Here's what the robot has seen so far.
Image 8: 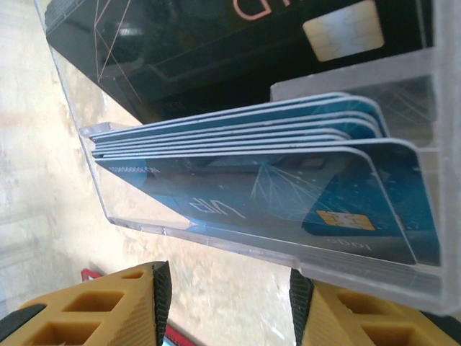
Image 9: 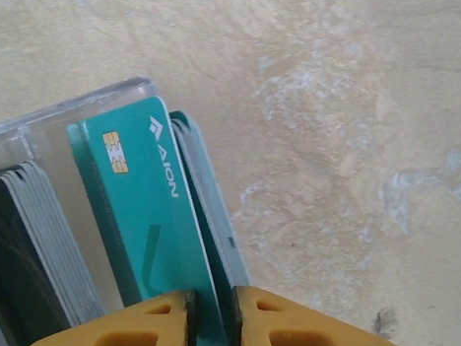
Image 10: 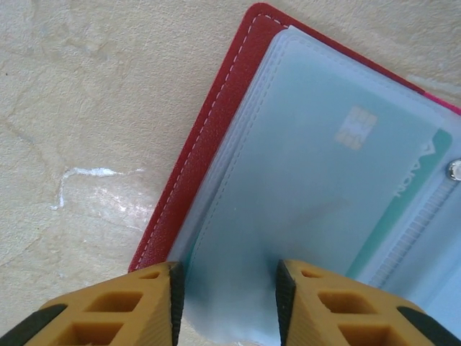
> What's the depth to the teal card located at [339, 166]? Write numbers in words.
three inches
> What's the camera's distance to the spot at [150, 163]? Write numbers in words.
four inches
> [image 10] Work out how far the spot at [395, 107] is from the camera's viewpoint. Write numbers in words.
three inches
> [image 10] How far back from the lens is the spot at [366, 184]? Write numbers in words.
three inches
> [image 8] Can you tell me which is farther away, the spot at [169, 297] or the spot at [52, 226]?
the spot at [52, 226]
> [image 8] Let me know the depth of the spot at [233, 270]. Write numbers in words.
five inches
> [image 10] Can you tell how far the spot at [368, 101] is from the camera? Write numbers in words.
three inches
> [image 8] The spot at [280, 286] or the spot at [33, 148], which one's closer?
the spot at [280, 286]
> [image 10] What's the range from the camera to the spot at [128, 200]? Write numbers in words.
four inches
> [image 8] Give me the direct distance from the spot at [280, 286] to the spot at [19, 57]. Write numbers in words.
fourteen inches
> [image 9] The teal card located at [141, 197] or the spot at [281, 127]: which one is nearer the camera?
the teal card located at [141, 197]
